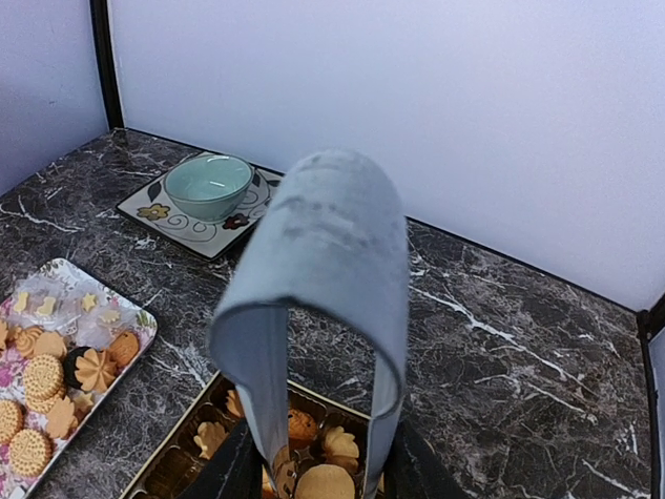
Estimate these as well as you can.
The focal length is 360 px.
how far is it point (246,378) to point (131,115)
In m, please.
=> About 0.863 m.
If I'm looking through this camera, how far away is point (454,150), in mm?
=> About 472 mm.
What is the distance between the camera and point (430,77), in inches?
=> About 16.8 in.
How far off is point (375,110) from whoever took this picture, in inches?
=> About 19.3 in.
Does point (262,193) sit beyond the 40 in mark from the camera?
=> No.
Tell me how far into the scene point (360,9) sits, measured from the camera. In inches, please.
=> About 16.1 in.
